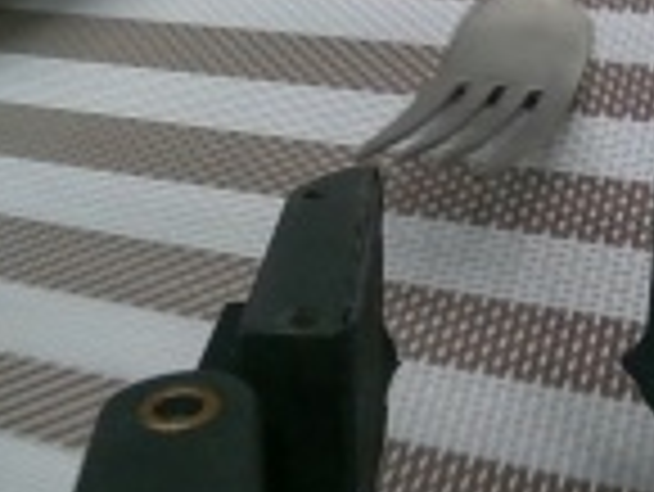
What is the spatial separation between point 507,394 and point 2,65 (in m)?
0.118

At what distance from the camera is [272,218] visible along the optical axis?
154mm

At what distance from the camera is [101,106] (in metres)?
0.178

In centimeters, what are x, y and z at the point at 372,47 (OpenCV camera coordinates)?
(0.8, -3.4, 16.9)

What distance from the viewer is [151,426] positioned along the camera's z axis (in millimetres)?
71

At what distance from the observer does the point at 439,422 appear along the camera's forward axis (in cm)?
12.9

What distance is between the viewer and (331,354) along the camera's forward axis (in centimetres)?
7.4

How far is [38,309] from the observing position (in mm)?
157

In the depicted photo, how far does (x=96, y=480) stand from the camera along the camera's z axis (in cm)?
6.6

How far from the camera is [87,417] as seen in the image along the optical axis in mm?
144

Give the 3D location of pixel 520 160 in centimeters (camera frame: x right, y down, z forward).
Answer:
(3.0, -1.3, 14.8)

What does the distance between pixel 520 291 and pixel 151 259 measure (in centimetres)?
5.8

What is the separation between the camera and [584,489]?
12.0 cm

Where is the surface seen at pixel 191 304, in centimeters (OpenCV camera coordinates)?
(-2.0, 0.9, 15.0)
